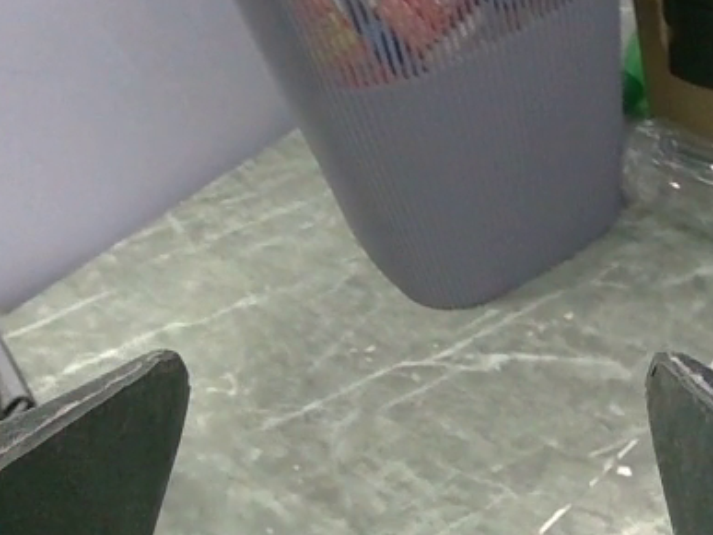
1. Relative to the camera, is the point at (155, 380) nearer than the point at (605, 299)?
yes
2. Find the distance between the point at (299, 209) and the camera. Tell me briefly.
It's about 734 mm away.
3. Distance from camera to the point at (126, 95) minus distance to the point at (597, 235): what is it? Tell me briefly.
By about 164 mm.
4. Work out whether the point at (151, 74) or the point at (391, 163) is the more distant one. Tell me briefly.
The point at (151, 74), it's more distant.
